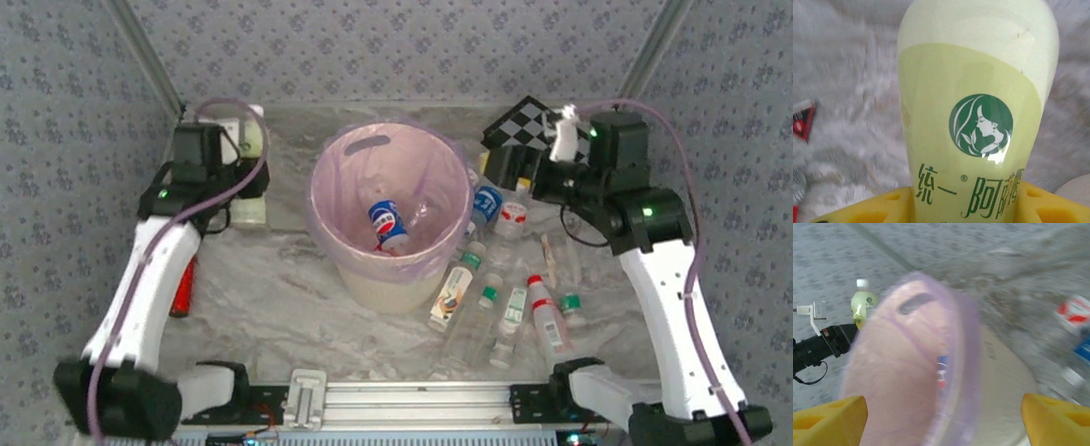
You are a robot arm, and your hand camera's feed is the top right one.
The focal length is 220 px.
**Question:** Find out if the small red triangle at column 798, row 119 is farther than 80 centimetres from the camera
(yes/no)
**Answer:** no

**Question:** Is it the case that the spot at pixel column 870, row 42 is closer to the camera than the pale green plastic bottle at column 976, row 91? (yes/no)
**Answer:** no

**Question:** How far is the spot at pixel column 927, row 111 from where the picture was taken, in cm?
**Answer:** approx. 6.2 centimetres

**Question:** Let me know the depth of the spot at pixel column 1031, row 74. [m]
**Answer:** approx. 0.059 metres

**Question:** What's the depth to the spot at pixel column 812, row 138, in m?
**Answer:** approx. 0.343 metres

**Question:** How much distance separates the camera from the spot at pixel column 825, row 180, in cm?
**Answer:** approx. 32.2 centimetres

